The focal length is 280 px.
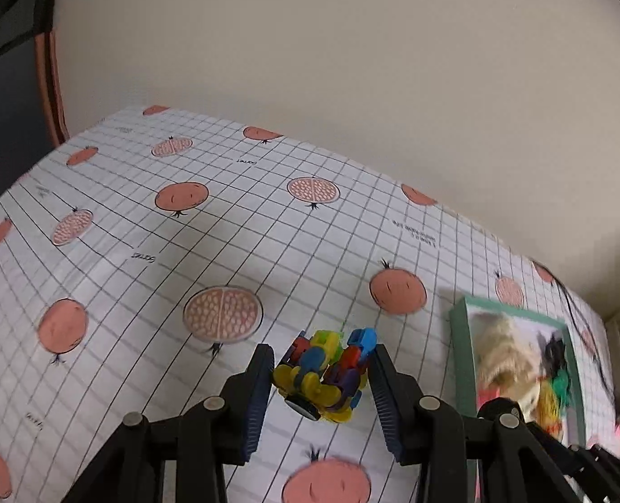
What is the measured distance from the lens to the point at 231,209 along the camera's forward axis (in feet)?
1.059

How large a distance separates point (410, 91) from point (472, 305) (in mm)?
339

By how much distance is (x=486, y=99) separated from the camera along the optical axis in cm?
32.3

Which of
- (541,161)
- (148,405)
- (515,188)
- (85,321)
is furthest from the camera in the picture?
(515,188)

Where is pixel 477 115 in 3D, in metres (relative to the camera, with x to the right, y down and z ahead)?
(0.262, -0.226, 0.346)

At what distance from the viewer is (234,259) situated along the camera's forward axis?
276 millimetres

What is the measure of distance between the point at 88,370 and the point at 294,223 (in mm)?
270

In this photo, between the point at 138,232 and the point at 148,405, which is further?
the point at 138,232

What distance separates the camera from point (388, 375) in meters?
0.084

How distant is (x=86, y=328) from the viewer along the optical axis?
0.631 feet

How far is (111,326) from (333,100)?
460mm

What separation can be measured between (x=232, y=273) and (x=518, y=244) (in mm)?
514

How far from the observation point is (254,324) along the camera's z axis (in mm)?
235

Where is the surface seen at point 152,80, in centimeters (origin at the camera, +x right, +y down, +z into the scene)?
(-40.8, -46.0, 53.8)

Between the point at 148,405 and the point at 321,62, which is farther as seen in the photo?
the point at 321,62

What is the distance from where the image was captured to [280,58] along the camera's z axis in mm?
419

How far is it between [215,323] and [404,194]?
33.1cm

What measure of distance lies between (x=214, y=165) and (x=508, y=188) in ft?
1.588

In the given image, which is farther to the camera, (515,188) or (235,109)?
(235,109)

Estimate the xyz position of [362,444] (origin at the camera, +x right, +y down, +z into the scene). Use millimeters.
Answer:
(42, 153, 179)

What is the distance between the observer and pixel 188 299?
0.237 meters

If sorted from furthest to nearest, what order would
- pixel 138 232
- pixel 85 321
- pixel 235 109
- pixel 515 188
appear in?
pixel 235 109, pixel 515 188, pixel 138 232, pixel 85 321

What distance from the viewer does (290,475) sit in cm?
15.5
